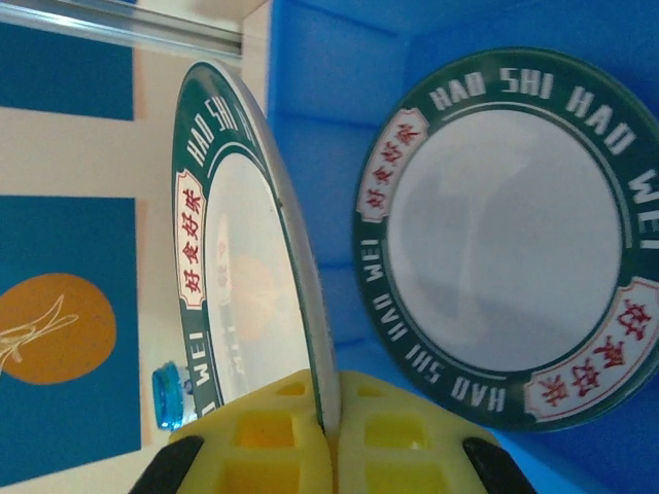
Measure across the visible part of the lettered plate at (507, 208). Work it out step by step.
True span ≈ 16.8 cm
Opposite edges: (506, 49), (506, 427)
Span in the image = 427 − 49 = 378 px
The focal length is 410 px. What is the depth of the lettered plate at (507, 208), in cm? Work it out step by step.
Distance = focal length × true span ÷ span in the image = 410 × 16.8 ÷ 378 = 18.2 cm
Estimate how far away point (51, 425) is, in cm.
57.5
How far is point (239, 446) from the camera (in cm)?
6.4
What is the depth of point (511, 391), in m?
0.189
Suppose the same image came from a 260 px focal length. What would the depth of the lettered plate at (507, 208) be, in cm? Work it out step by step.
Distance = focal length × true span ÷ span in the image = 260 × 16.8 ÷ 378 = 11.6 cm
